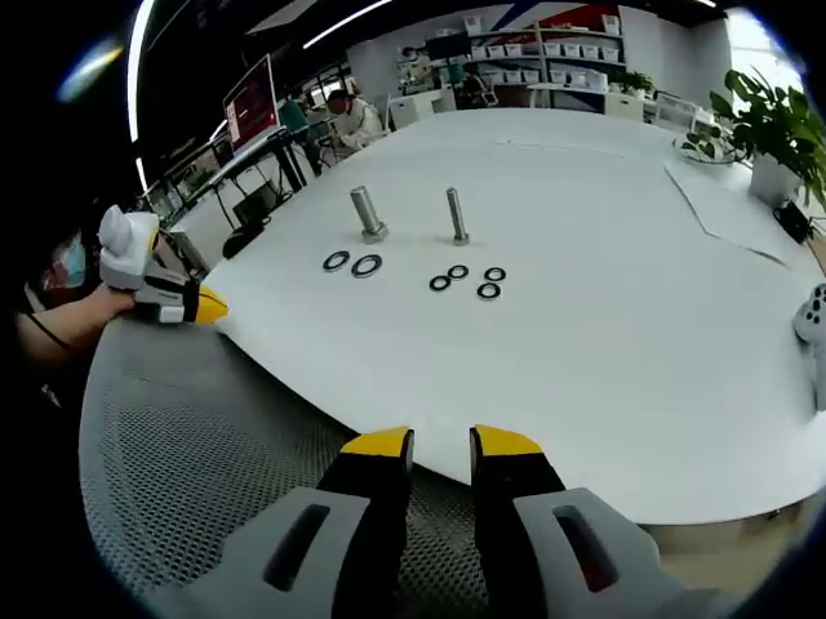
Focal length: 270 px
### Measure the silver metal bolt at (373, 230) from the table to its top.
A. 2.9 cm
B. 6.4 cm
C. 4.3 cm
B. 6.4 cm

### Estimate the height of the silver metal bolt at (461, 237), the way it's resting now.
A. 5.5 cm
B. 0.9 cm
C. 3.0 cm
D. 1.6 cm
A. 5.5 cm

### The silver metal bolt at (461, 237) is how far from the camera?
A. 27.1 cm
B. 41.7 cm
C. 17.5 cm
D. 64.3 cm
A. 27.1 cm

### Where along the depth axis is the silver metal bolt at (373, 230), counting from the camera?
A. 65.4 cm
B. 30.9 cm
B. 30.9 cm

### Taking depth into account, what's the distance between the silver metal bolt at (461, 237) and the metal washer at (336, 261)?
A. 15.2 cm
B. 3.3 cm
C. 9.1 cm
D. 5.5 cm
A. 15.2 cm

